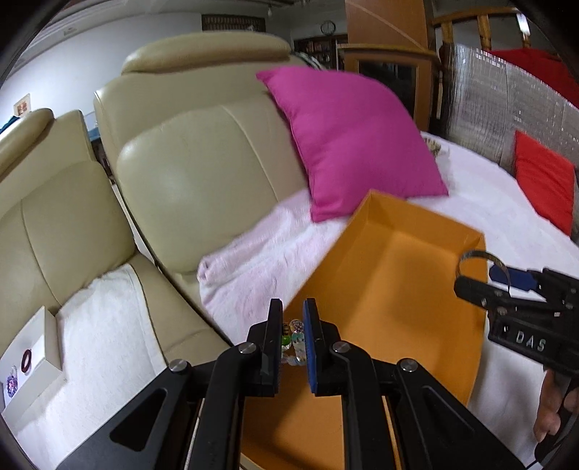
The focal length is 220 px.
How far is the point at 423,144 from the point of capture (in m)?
0.429

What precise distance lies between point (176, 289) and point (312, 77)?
52.2 centimetres

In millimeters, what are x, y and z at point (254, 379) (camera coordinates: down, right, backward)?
(44, -11, -65)

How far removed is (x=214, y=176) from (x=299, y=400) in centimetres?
34.9

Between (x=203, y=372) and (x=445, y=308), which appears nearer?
(x=203, y=372)

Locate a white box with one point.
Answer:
(32,357)

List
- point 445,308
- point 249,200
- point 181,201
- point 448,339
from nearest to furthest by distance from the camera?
point 448,339 → point 445,308 → point 181,201 → point 249,200

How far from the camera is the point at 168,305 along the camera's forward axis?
307 mm

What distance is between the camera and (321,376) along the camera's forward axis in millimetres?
66

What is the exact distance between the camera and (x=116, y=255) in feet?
1.221

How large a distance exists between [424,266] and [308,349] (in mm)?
276

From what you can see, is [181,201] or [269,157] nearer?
[181,201]

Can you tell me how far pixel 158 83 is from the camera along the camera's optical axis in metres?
0.324

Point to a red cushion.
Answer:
[543, 180]

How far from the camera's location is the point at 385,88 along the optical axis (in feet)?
1.398

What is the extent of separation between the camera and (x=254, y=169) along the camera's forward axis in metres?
0.380

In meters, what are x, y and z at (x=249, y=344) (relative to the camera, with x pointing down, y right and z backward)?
(0.038, -0.015, -0.080)

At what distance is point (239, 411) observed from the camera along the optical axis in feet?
0.161

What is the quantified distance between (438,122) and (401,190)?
810 millimetres
